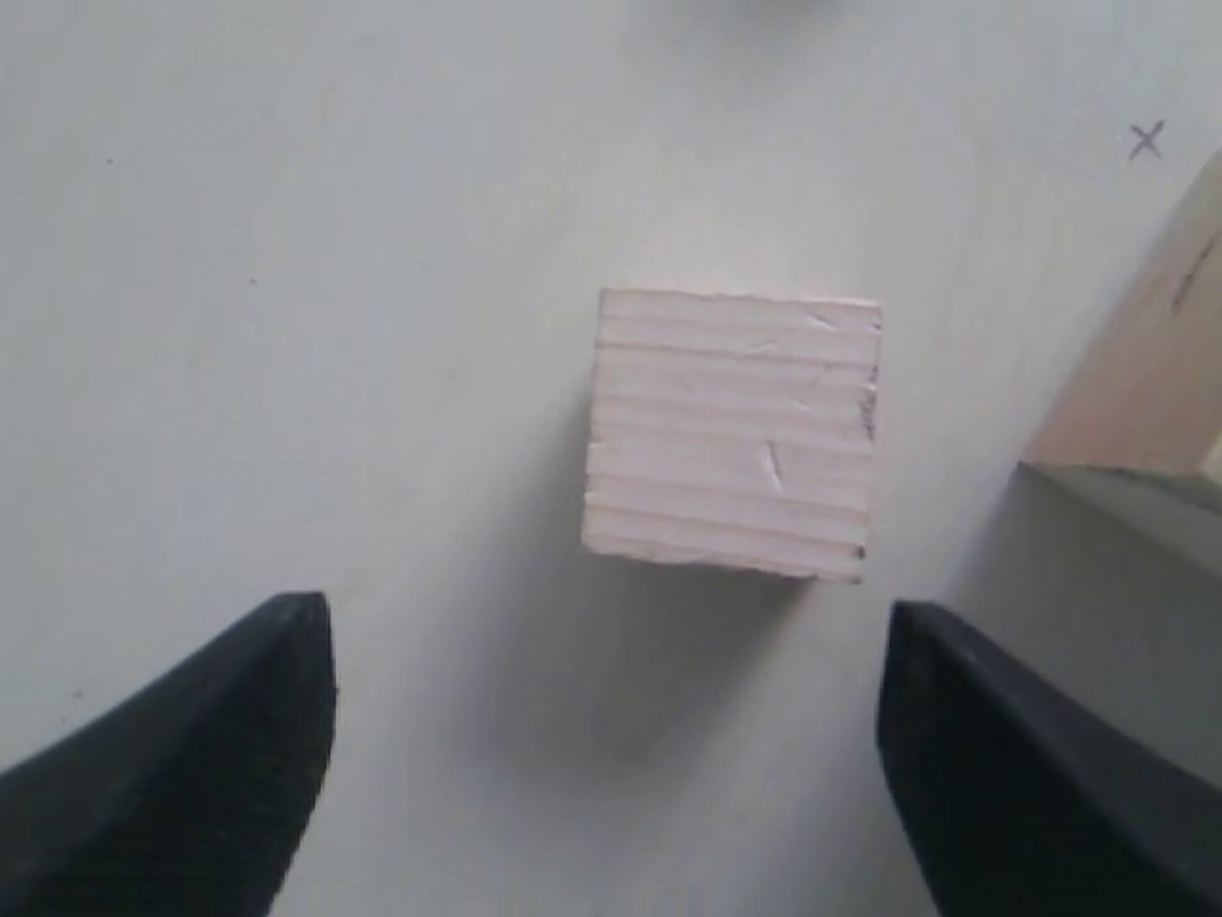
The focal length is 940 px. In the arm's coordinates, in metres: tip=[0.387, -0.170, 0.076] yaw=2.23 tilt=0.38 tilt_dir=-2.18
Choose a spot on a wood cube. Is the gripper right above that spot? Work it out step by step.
Wood cube: pixel (732, 438)
Where the gripper would land: (663, 557)
Error right in the picture ≈ 0.014 m
Error up in the picture ≈ 0.028 m
Picture right, in the arm's axes = (cos(yaw), sin(yaw)) = (cos(2.23), sin(2.23)) = (-0.612, 0.790)
Picture up, in the arm's axes = (-sin(yaw), cos(yaw)) = (-0.790, -0.612)
Move = error right * picture right + error up * picture up = 0.014 * (-0.612, 0.790) + 0.028 * (-0.790, -0.612) = (-0.031, -0.006) m
Target = tip + move = (0.387, -0.170) + (-0.031, -0.006) = (0.356, -0.176) m
Length of the move = sqrt((-0.031)^2 + (-0.006)^2) = 0.032 m
Lined up (within 0.02 m)? 0.032 >= 0.02, so no
